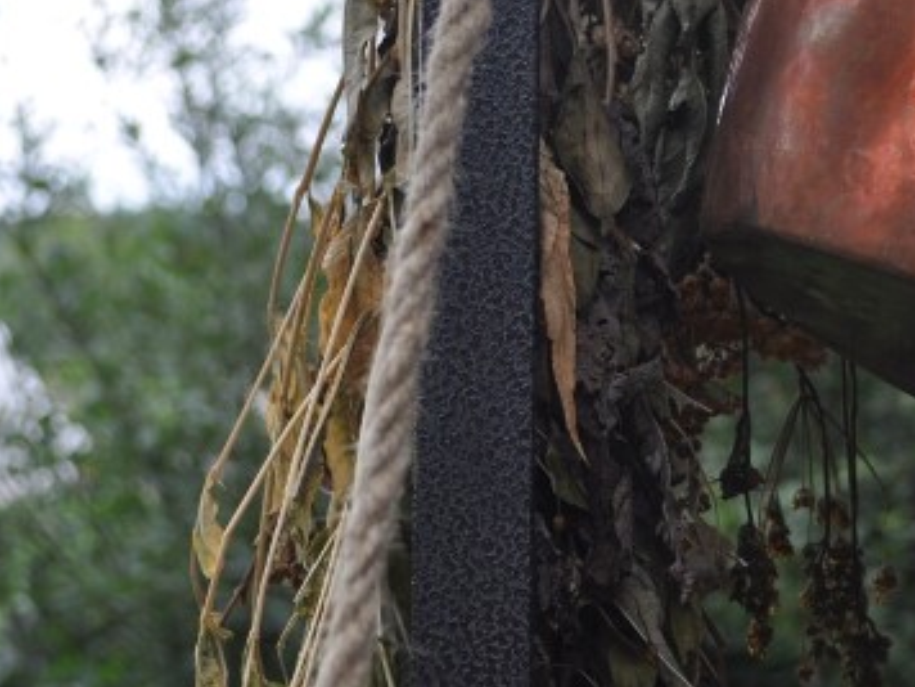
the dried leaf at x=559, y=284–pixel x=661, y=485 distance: 6.6 cm
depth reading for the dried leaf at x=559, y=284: 85.1 cm
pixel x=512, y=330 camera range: 83.7 cm
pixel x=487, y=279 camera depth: 83.7 cm
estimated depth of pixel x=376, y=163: 91.5 cm
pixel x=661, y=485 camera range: 87.1 cm
